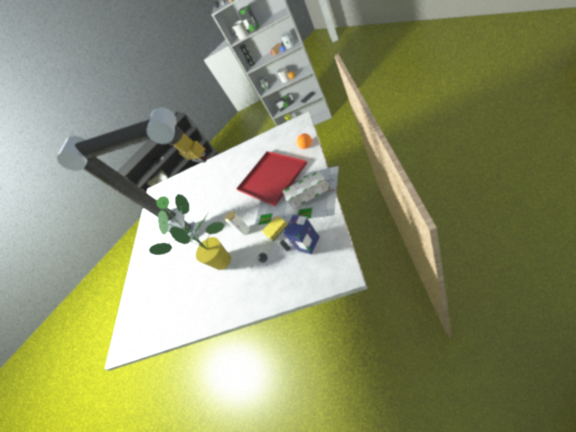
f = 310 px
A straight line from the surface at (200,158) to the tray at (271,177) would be 45 centimetres long.
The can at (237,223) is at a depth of 141 centimetres.
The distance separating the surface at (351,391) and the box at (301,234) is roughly 106 centimetres.
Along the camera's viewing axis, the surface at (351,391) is 168 centimetres out.
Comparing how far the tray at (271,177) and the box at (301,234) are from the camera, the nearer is the box.
